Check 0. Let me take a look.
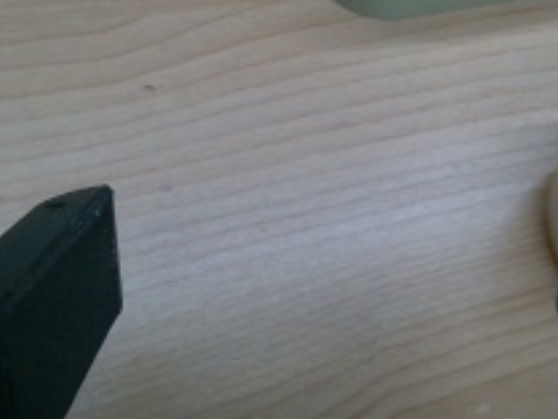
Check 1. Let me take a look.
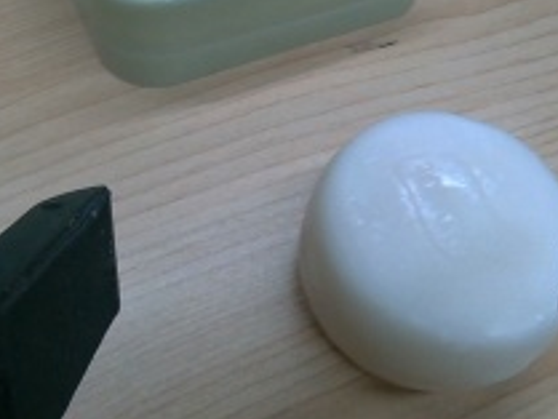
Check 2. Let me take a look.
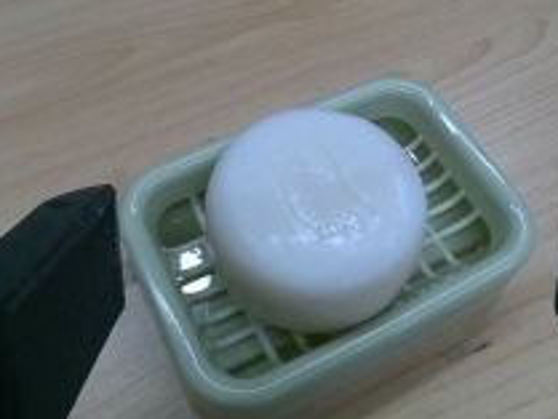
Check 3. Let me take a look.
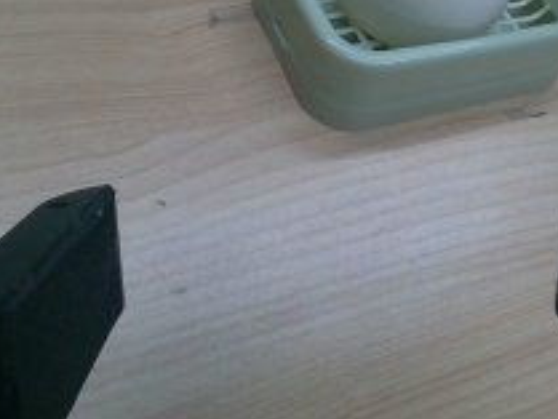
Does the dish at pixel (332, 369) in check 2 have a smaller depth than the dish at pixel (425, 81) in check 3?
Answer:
yes
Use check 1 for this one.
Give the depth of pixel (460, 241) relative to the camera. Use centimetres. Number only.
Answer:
12.8
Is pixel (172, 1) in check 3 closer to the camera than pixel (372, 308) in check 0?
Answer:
no
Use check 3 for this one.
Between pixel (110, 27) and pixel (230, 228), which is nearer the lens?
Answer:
pixel (230, 228)
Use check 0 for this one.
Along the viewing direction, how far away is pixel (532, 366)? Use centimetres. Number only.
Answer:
12.9
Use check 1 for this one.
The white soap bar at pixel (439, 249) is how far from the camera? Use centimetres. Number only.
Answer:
12.7
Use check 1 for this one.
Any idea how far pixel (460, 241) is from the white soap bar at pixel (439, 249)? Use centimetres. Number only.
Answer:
0.5
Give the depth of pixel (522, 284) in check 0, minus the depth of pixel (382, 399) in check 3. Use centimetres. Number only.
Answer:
-2.9
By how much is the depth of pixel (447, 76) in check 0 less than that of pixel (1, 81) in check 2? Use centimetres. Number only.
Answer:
7.5
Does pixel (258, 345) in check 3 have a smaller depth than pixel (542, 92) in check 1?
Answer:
yes
